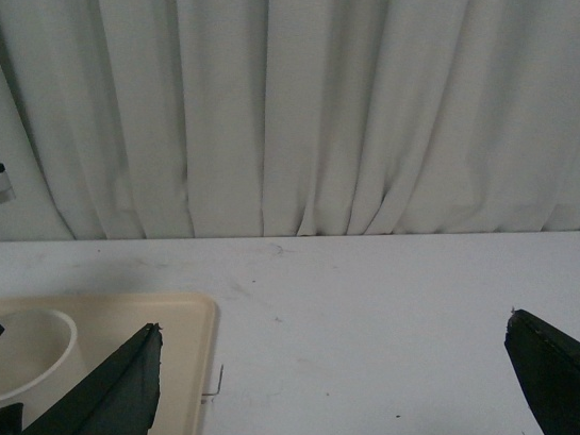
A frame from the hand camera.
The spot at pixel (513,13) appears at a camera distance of 467 millimetres.
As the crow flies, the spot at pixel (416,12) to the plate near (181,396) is 447 millimetres.
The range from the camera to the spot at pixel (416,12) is 446 millimetres.
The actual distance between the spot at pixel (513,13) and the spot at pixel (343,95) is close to 199 millimetres.
